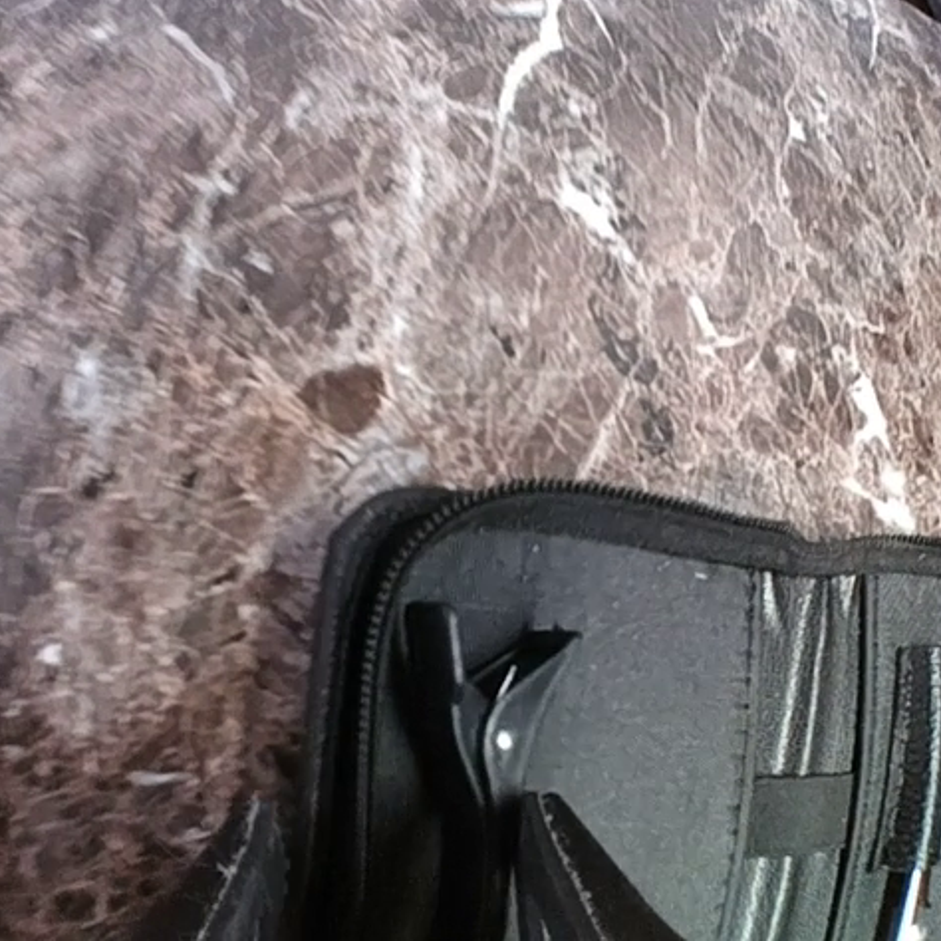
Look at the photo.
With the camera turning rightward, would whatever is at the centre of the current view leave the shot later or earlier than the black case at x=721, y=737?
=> Earlier.
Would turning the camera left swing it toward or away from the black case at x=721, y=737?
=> Away from.
